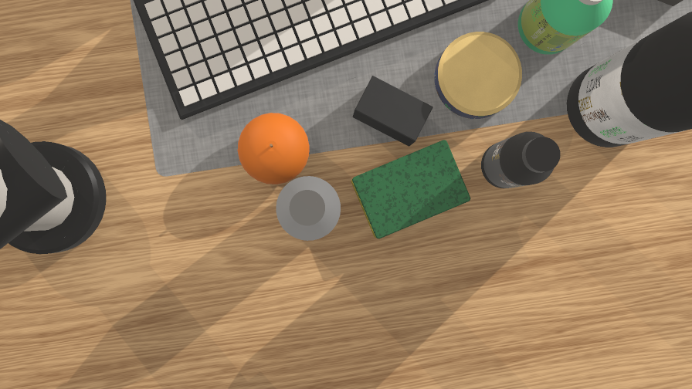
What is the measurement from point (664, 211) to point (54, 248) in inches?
24.44

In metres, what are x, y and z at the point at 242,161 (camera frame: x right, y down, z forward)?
(-0.101, -0.032, 0.798)

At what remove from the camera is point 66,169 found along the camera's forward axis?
2.640 ft

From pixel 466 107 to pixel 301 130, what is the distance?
0.543ft

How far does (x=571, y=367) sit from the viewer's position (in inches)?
33.39

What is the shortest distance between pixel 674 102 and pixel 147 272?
20.63 inches

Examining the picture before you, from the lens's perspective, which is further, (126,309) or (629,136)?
(126,309)

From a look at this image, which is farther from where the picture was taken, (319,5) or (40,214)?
(319,5)

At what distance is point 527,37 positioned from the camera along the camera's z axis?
2.748 ft

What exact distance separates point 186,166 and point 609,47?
0.457 meters

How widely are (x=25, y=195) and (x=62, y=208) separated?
0.433 feet

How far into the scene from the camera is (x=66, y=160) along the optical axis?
2.640ft

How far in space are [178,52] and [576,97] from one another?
0.403 meters

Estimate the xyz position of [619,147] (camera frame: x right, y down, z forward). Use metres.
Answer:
(0.285, -0.049, 0.855)

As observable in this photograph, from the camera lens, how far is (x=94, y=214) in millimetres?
807

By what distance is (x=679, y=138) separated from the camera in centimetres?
85.7

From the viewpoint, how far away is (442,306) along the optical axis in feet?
2.776

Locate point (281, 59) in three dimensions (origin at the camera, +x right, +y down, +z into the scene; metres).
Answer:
(-0.065, -0.137, 0.831)

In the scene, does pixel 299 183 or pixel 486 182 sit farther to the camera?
pixel 486 182

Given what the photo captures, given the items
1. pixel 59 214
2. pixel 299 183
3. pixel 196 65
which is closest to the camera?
pixel 299 183

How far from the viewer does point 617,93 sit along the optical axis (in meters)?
0.710

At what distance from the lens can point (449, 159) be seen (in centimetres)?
81.2

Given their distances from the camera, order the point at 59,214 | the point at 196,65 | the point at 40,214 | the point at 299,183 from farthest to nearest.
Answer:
the point at 196,65, the point at 59,214, the point at 299,183, the point at 40,214
